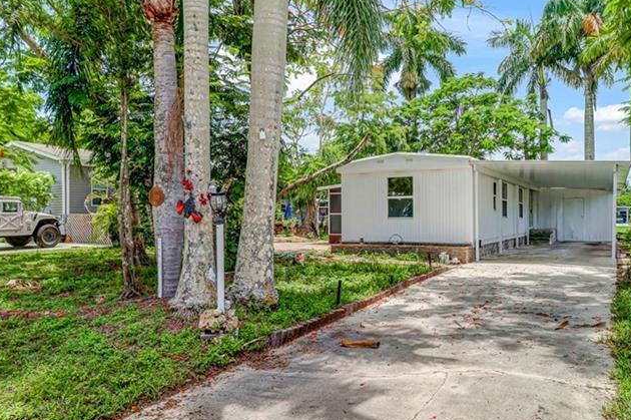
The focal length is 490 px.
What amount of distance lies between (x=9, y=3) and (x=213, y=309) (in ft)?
20.5

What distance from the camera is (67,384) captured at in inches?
156

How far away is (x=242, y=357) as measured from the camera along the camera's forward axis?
4.87 metres

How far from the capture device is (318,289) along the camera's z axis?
8.02 meters

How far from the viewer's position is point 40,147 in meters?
22.5

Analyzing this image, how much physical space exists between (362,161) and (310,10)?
20.4 ft

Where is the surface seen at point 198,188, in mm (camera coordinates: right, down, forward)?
(-1351, -226, 5920)

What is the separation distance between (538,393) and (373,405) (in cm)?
134

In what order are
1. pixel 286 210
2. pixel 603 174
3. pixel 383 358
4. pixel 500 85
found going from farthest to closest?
1. pixel 286 210
2. pixel 500 85
3. pixel 603 174
4. pixel 383 358

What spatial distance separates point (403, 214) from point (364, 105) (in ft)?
10.7

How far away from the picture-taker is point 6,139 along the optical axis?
42.0 ft

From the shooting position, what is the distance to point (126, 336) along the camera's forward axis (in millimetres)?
5302

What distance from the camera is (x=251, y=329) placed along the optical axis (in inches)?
213

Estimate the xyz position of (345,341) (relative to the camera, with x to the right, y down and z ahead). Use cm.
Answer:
(35, 150, 540)

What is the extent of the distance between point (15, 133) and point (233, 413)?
12.3 m

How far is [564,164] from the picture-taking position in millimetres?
12228

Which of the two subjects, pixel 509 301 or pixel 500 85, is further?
pixel 500 85

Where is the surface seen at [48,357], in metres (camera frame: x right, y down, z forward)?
(-2.49, 1.40, 4.69)

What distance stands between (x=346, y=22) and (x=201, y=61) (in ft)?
7.93

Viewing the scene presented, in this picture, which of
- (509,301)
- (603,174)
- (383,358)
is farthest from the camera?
(603,174)

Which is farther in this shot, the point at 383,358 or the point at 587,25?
the point at 587,25

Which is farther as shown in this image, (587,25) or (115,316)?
(587,25)

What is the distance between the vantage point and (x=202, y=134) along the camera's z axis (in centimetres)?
598
